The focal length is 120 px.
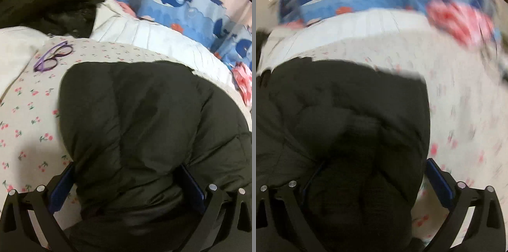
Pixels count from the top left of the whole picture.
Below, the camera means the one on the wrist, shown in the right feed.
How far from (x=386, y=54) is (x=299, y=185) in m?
0.211

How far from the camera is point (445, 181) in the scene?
0.229 ft

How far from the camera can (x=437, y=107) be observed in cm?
11.7

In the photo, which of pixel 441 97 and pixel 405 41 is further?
pixel 405 41

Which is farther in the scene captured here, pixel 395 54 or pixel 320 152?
pixel 395 54

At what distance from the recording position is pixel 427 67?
0.155 metres

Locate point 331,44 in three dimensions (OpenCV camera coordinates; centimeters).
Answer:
(-13.5, -22.3, 24.9)

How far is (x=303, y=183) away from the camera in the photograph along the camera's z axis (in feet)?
0.204

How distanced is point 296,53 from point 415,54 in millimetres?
363

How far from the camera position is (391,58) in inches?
6.78

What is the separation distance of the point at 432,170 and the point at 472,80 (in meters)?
0.151

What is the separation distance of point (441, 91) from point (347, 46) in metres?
0.230

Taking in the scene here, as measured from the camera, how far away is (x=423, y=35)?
0.743ft

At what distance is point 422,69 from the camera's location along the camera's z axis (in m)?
0.152

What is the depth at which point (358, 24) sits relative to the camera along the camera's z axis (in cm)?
29.9

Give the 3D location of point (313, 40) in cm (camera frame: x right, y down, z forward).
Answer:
(-23.2, -29.6, 28.3)

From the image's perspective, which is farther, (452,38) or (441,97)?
(452,38)
